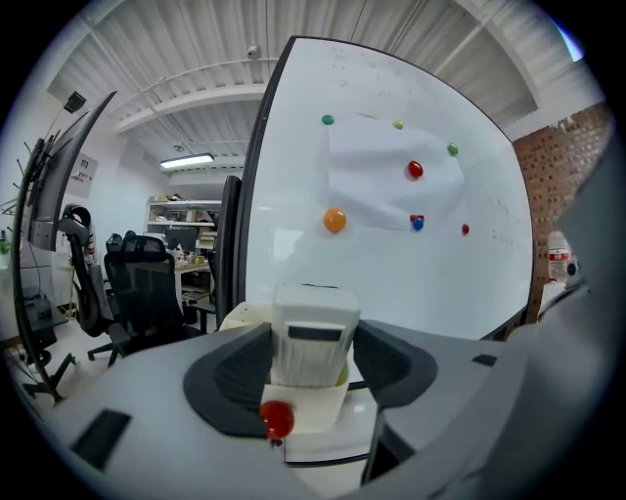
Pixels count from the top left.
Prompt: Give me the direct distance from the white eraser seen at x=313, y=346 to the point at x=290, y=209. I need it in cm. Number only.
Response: 15.9

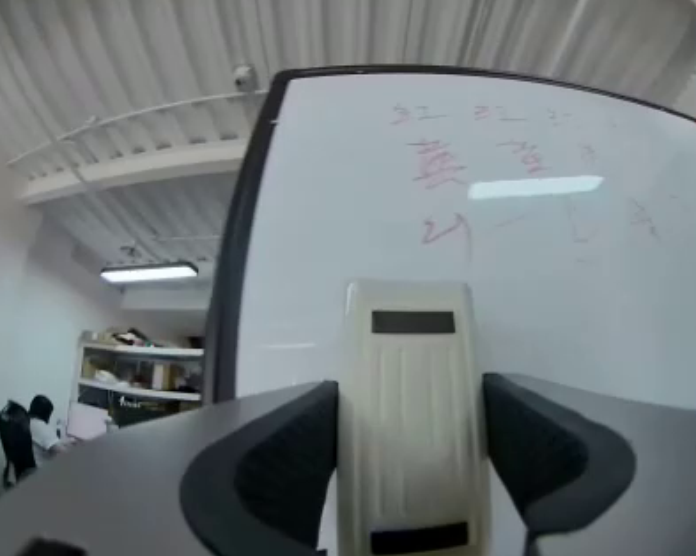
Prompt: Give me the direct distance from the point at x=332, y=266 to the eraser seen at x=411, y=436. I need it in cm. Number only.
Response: 9.6

